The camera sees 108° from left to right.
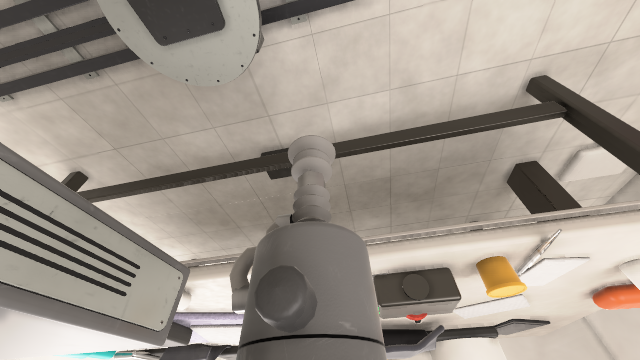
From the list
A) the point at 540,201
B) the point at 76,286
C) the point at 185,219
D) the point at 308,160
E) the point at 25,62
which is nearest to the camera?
the point at 308,160

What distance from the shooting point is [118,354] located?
4.329ft

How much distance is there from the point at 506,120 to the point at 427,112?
0.338m

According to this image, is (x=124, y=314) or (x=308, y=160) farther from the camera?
(x=124, y=314)

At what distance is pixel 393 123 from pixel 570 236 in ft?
2.704

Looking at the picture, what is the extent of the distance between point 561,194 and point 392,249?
1273 mm

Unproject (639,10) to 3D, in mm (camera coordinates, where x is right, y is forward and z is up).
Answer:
(1220, 903, 647)

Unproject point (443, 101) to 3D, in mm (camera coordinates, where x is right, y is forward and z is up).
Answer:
(603, 1155, 383)

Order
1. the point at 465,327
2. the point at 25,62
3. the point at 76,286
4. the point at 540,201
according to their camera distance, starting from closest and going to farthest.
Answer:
the point at 76,286, the point at 25,62, the point at 465,327, the point at 540,201

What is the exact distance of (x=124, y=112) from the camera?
1154 millimetres

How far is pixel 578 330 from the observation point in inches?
82.34

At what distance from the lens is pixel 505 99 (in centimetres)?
115.6

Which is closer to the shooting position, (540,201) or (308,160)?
(308,160)

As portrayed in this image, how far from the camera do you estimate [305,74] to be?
1045 mm

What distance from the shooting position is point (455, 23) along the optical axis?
919 mm

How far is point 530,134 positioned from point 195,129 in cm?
181.9

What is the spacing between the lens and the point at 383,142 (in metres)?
1.016

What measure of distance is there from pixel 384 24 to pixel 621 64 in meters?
1.099

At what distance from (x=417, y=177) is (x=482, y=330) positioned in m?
0.873

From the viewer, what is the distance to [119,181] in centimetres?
149.5

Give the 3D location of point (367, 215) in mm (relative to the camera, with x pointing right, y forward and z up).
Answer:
(368, 1831, -275)

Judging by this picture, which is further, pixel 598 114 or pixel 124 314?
pixel 598 114

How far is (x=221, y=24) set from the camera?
0.675 metres
